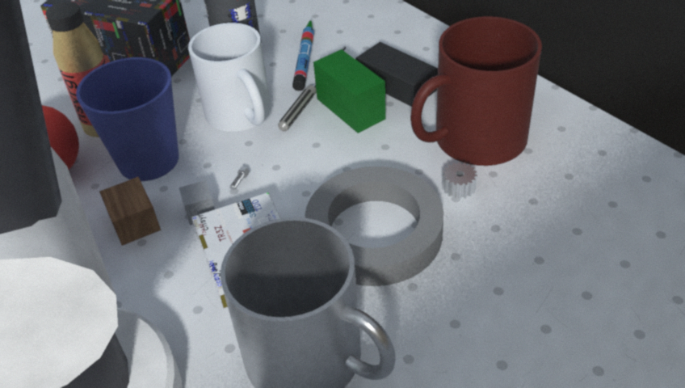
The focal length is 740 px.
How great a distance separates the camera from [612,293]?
1.865ft

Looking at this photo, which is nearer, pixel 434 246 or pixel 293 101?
pixel 434 246

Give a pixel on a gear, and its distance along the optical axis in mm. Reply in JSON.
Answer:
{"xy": [459, 180], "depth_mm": 643}

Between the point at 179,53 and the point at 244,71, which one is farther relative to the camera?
the point at 179,53

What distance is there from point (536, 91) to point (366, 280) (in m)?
0.300

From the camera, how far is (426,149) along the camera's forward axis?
69.9 centimetres

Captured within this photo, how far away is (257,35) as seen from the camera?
27.92 inches

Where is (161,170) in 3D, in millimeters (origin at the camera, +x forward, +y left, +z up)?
(689, 169, 21)

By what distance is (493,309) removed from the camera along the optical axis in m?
0.564

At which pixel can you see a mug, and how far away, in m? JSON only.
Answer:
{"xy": [481, 99], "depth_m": 0.626}

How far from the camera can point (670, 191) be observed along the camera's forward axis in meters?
0.641

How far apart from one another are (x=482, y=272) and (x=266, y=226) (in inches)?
7.43

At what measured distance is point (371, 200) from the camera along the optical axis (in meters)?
0.654

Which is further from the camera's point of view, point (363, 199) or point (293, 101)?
point (293, 101)

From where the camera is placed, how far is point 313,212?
2.021ft

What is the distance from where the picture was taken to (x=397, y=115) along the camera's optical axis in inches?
29.08

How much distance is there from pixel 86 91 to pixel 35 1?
1.206ft

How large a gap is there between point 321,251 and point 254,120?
21.7 cm

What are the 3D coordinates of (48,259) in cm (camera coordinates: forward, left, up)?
(35.0, 13.9, -3.1)

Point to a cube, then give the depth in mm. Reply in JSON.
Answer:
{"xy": [196, 200], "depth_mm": 635}

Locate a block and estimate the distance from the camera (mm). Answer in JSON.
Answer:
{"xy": [350, 90], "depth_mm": 696}
